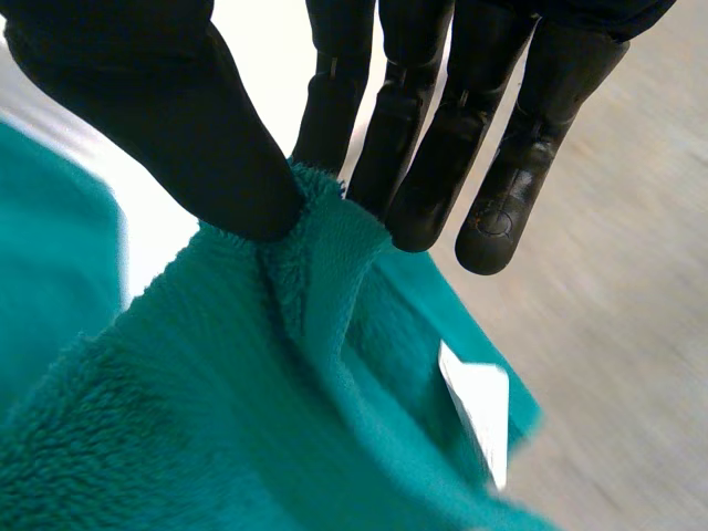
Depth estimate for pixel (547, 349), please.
approx. 550 mm
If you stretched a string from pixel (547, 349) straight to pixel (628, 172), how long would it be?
approx. 261 mm
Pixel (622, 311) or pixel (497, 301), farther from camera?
pixel (497, 301)
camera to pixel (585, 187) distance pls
approx. 599 mm
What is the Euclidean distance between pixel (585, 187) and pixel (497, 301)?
approx. 199 mm
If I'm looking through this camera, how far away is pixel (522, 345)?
approx. 567 mm
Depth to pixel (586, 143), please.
approx. 620 mm
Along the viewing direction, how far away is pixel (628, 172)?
approx. 575 mm
